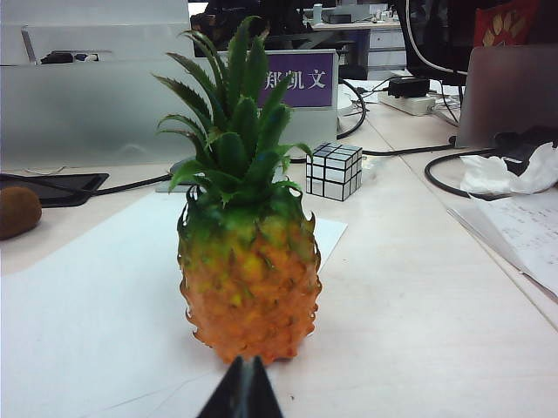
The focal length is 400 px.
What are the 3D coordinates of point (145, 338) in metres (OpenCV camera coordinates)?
(-0.110, 0.104, 0.317)

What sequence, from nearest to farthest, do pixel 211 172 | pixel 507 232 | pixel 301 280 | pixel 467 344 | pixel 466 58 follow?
pixel 211 172
pixel 301 280
pixel 467 344
pixel 507 232
pixel 466 58

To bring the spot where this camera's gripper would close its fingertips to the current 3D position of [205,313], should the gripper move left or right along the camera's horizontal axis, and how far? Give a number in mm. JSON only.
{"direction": "left", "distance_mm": 41}

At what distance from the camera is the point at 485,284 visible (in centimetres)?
35.9

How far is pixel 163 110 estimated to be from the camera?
2.056 ft

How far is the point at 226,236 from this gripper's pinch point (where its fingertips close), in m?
0.133

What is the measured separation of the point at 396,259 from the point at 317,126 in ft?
1.019

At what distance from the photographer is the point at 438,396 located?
10.27 inches

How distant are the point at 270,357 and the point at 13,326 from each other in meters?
0.225

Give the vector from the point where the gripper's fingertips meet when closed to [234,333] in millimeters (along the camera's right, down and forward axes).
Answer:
(-23, 44, 160)

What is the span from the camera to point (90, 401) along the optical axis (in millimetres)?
267

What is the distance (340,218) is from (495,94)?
369mm

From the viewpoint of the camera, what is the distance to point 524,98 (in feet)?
2.086

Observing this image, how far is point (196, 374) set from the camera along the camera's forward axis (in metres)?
0.284

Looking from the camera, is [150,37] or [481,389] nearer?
[481,389]

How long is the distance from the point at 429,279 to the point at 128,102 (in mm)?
511

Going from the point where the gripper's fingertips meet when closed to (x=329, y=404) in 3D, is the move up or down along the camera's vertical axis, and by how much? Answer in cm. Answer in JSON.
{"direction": "down", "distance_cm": 9.1}

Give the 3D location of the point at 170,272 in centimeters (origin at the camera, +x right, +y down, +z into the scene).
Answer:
(-11.2, 6.4, 39.3)

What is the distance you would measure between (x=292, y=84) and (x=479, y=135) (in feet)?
1.069

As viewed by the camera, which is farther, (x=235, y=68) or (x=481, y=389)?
(x=481, y=389)

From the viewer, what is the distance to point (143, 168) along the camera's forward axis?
2.115 feet

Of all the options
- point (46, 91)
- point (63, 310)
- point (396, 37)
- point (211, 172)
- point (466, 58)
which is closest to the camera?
point (211, 172)

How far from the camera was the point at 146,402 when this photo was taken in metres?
0.265

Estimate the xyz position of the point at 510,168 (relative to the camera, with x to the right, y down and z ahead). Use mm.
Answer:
(301, -52, 531)

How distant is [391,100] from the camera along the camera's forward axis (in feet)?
3.051

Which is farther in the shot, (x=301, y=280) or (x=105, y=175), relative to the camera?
(x=105, y=175)

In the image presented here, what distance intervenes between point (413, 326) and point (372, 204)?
21.3 cm
